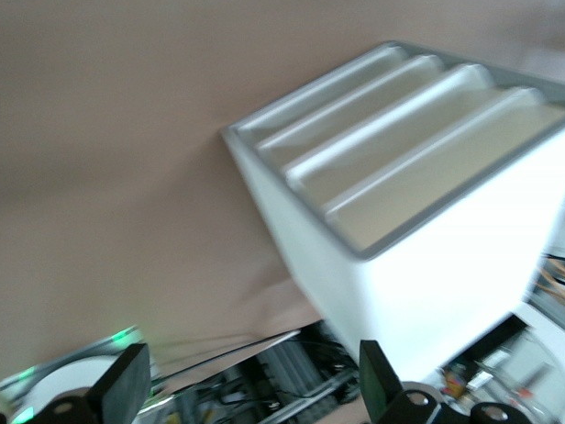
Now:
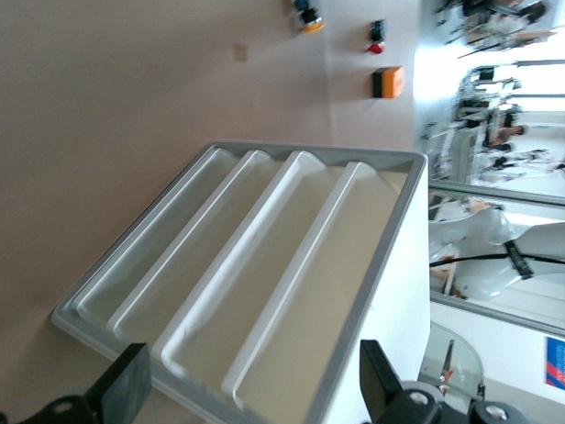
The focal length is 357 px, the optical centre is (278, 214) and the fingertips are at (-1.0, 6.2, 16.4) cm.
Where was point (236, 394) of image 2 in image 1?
[334, 212]
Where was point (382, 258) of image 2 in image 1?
[499, 165]
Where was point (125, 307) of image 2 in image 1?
[273, 138]
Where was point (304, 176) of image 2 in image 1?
[462, 91]
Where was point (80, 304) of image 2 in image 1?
[241, 127]
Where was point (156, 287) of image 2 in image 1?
[300, 132]
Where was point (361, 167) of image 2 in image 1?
[532, 92]
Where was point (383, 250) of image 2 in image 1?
[505, 159]
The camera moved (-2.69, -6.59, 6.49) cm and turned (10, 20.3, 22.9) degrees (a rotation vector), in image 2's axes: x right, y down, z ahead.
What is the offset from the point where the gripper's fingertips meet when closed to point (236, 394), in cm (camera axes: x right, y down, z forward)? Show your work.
In image 1: (334, 212)
Lens distortion: small
With the camera's turn undone = (334, 212) rotated by (-10, -20.3, -22.9) degrees = (217, 277)
Shift in y = 277 - 394 = -117 px
Pixels from centre = 277 - 214 = 63 px
Depth = (focal length · move down - pixels from centre · move ahead) / shift = (357 · (-6.59) - 63 · 6.49) / (-117) = (-2352.63 - 408.87) / (-117) = -2761.5 / (-117) = 23.6 cm
Right of the camera ≈ -2.9 cm
Down from the camera ≈ 12.0 cm
Offset = (right, down, depth) - fingertips = (-2.9, 12.0, 23.6) - (-1.0, 6.2, 16.4) = (-1.9, 5.8, 7.2) cm
Would the fingertips close on that exact spot? no
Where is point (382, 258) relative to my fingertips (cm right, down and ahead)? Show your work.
In image 1: (499, 165)
Lens distortion: small
With the camera's turn undone = (499, 165) rotated by (-10, -20.3, -22.9) degrees = (332, 182)
Shift in y = 182 - 258 = -76 px
Pixels from centre = 182 - 214 = -32 px
Depth = (focal length · move down - pixels from centre · move ahead) / shift = (357 · (-6.59) - (-32) · 6.49) / (-76) = (-2352.63 - (-207.68)) / (-76) = -2144.95 / (-76) = 28.2 cm
Right of the camera = (x - centre x) · depth / focal length = (382 - 278) · 28.2 / 357 = 8.2 cm
Down from the camera = (y - centre y) · depth / focal length = (258 - 214) · 28.2 / 357 = 3.5 cm
Offset = (right, down, depth) - fingertips = (8.2, 3.5, 28.2) - (-1.0, 6.2, 16.4) = (9.2, -2.7, 11.8) cm
Would the fingertips close on that exact spot? no
